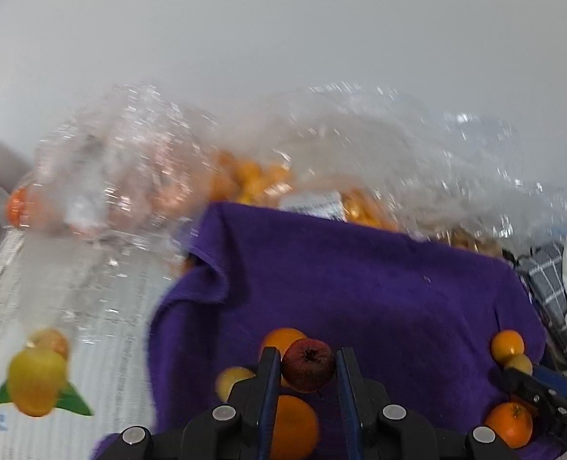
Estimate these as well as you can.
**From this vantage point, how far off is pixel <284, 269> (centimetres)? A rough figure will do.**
I'd estimate 24 cm.

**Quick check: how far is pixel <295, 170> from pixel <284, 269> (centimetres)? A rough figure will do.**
Roughly 9 cm.

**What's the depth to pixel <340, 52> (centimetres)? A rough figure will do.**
Roughly 27 cm from the viewpoint.

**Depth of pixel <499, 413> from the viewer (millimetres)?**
That's 141 mm.

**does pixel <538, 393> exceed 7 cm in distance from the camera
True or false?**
True

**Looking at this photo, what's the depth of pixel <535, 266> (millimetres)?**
286 mm.

